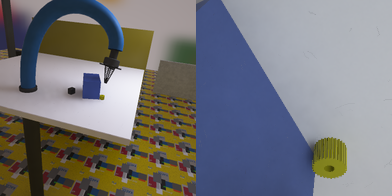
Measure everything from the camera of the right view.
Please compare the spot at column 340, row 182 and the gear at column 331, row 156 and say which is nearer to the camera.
gear at column 331, row 156
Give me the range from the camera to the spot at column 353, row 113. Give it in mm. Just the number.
168
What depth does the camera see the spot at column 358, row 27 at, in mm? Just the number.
133
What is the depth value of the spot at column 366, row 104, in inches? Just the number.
6.4
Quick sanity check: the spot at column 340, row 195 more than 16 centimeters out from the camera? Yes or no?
Yes.
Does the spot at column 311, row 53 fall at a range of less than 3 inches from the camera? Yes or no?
No.
